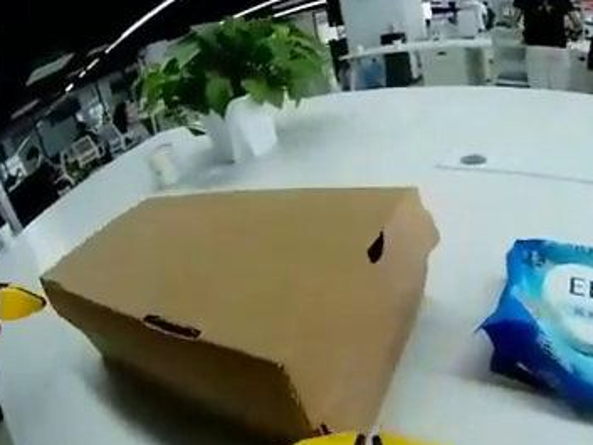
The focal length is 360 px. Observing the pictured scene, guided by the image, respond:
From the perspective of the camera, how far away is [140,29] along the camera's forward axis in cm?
542.6

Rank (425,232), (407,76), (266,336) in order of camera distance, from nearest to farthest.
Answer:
(266,336) → (425,232) → (407,76)

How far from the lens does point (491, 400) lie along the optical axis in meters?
0.164

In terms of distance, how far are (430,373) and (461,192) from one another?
0.812ft

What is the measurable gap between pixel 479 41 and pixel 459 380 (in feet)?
11.269

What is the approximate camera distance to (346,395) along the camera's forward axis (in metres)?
0.140

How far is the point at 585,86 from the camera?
1.941 m

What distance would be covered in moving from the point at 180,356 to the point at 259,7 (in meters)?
6.961

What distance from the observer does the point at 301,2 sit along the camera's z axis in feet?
18.395

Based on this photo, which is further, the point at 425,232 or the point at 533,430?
the point at 425,232

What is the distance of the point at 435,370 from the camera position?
0.647 ft

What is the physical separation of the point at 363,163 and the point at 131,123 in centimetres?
537.7

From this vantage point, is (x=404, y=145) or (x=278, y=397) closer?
(x=278, y=397)

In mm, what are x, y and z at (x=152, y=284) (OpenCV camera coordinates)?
(-78, 30, 176)

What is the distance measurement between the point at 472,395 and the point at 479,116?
0.605 m

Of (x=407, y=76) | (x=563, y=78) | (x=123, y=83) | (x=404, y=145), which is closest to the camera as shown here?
(x=404, y=145)

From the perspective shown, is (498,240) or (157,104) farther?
(157,104)

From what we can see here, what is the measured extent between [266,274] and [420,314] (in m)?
0.142

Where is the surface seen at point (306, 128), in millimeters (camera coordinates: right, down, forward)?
(18, -223, 826)

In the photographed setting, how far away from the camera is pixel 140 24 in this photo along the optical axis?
5032 millimetres

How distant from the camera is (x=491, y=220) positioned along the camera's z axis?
0.315m

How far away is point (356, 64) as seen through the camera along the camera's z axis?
4045 mm

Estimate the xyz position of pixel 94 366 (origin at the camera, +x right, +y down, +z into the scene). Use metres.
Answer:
(-0.215, 0.136, 0.303)
